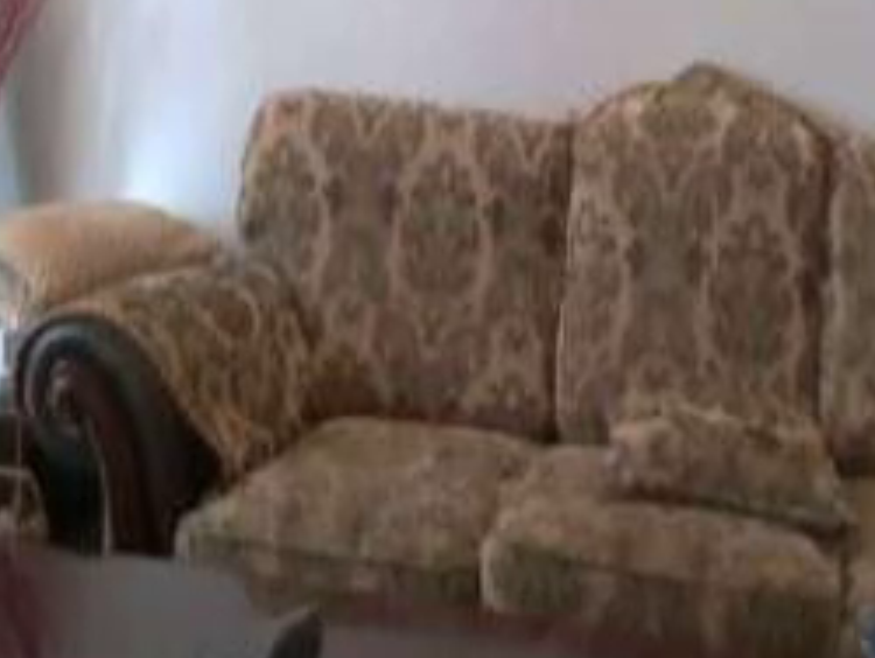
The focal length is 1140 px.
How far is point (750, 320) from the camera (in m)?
2.343
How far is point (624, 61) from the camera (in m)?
2.690
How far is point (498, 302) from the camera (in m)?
2.435
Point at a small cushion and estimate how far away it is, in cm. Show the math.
Location: (691, 456)
Endpoints: (611, 437), (837, 483)
Size in the image = √((837 - 611)² + (483 - 437)²) = 231 px
Actual size ≈ 38.9 cm
Depth = focal length · actual size / size in the image = 1140 · 38.9 / 231 = 192.0 cm
